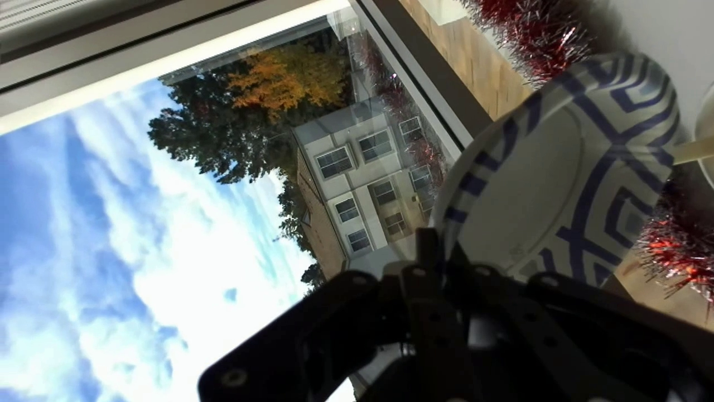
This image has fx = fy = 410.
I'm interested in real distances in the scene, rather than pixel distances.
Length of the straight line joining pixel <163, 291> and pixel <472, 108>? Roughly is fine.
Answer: 2055 mm.
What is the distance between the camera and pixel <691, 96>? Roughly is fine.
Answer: 337 mm.
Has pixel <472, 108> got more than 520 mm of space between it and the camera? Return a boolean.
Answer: True
